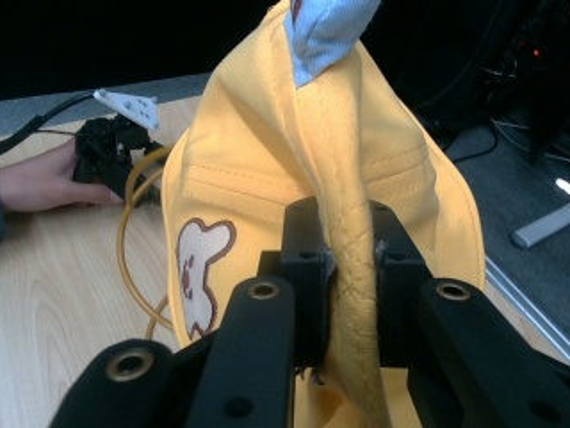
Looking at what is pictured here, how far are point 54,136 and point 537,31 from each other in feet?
5.954

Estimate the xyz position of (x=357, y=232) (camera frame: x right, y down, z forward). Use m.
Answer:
(0.016, 0.004, 0.084)

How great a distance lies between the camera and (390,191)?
0.450 ft

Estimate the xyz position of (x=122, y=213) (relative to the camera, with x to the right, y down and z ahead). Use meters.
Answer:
(-0.201, -0.001, 0.485)

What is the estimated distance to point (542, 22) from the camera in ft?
5.012

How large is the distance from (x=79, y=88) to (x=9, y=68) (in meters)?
0.205

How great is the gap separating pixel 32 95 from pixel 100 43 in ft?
0.945

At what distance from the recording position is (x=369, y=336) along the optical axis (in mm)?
80

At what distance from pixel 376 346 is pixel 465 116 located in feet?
6.018

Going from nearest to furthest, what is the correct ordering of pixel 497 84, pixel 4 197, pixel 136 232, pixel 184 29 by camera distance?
pixel 4 197 < pixel 136 232 < pixel 184 29 < pixel 497 84

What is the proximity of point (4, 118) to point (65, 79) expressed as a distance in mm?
226

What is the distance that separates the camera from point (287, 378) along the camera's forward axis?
0.172 feet

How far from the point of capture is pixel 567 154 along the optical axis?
1.645 metres

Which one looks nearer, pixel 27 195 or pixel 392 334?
pixel 392 334

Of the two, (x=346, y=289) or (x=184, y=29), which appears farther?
(x=184, y=29)

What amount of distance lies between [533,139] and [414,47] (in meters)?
0.652

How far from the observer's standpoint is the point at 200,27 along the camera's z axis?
1.431m

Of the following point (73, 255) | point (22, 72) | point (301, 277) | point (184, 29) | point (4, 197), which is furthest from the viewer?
point (184, 29)

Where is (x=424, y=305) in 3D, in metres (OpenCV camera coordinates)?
(0.025, 0.017, 0.069)

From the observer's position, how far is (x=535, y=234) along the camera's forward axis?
4.402 feet

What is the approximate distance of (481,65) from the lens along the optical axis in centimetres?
130.4

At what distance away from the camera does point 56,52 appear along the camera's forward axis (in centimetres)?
125.2

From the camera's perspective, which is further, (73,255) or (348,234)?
(73,255)
